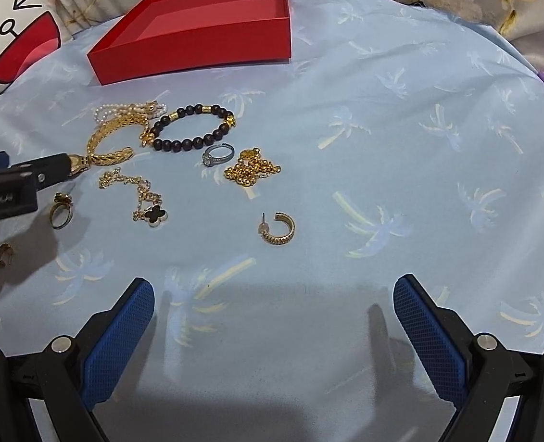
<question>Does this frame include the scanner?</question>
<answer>no</answer>
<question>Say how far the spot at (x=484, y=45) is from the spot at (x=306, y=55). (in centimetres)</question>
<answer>29.6</answer>
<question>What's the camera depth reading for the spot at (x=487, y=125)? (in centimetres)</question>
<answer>22.1</answer>
